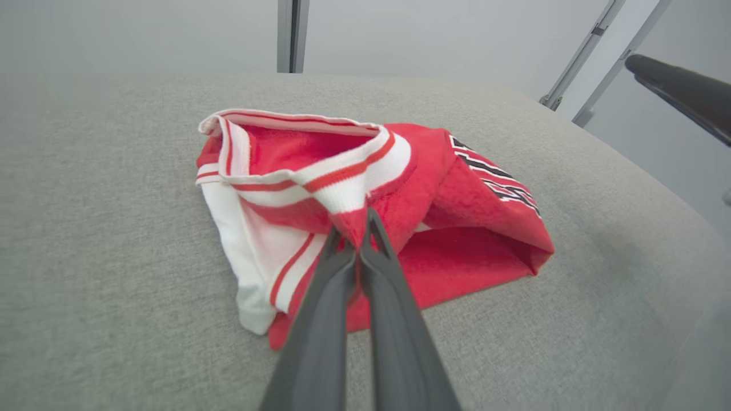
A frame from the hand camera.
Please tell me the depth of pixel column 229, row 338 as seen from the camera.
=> That's 5.4 inches.
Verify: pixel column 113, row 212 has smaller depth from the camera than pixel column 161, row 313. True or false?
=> False.
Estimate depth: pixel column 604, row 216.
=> Roughly 11.6 inches from the viewpoint.
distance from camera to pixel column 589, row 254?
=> Roughly 9.7 inches.
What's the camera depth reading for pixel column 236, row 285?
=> Looks like 6.1 inches.
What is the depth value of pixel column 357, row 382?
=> Roughly 5.5 inches from the viewpoint.
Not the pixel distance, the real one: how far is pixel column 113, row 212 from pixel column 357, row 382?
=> It comes to 6.8 inches.
